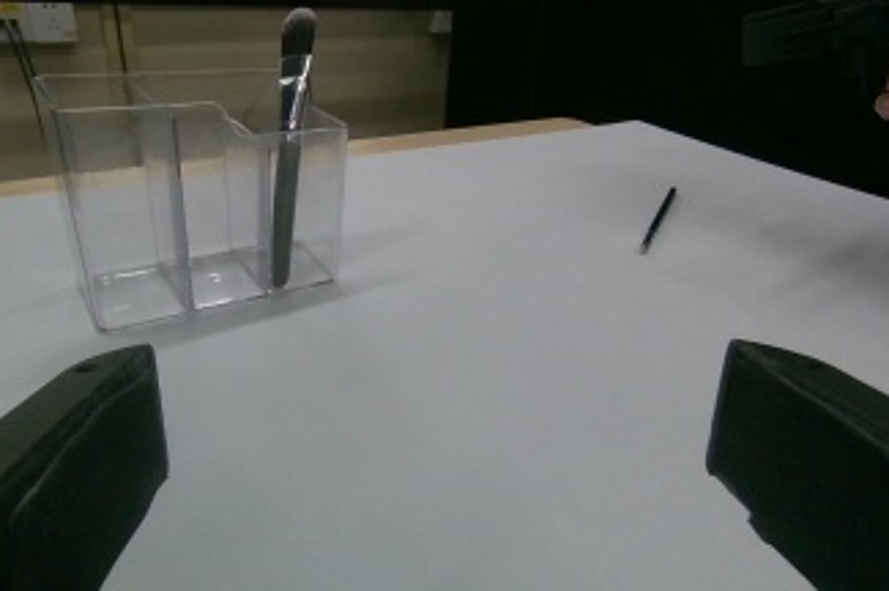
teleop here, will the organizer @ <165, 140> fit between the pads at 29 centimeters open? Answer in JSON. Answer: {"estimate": true}
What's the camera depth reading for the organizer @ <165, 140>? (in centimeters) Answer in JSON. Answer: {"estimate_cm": 23.8}
